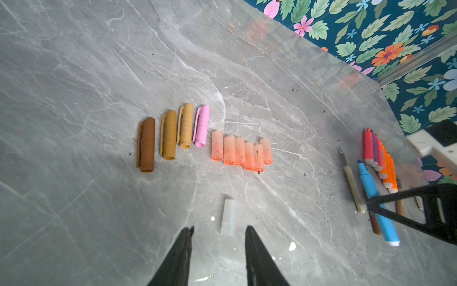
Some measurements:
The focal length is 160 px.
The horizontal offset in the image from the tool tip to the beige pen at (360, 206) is 260 millimetres right.
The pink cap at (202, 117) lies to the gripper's left.
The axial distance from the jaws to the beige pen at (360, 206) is 153 millimetres.
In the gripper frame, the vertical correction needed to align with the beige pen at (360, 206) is 141 millimetres down.
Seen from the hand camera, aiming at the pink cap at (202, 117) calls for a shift up.
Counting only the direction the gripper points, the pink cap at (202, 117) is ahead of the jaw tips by 144 millimetres.
